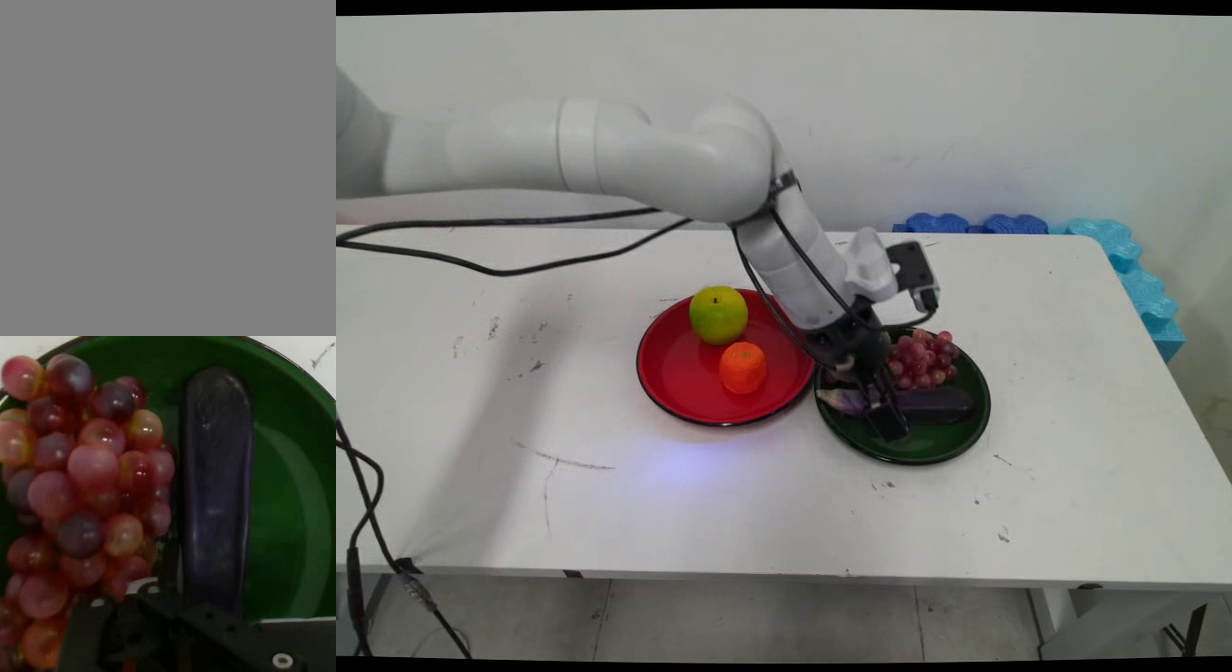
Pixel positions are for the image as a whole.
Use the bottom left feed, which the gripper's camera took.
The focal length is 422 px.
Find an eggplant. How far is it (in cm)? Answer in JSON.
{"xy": [216, 496], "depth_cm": 20.7}
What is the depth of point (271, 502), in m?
0.242
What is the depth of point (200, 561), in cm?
20.3
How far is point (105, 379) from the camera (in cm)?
22.2
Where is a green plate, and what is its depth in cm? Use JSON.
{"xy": [310, 511], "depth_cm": 24.1}
